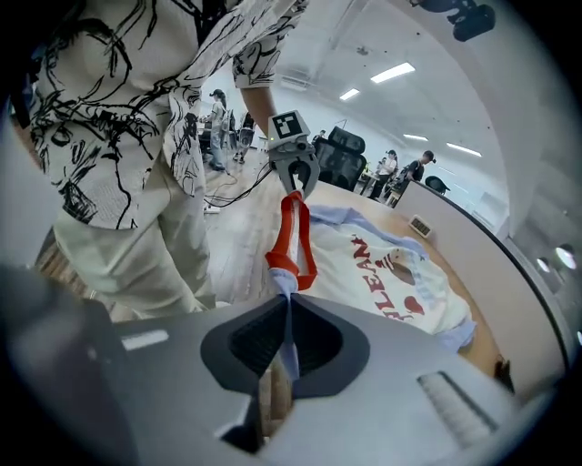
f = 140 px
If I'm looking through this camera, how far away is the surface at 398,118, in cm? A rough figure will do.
Somewhere near 368 centimeters.
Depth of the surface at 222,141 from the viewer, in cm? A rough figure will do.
About 233 centimeters.
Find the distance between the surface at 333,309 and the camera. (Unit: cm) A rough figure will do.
Roughly 8 centimeters from the viewpoint.
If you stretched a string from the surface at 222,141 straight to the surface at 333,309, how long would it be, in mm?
I'd say 3171 millimeters.
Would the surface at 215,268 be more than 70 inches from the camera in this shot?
no
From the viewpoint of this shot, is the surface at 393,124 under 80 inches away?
no
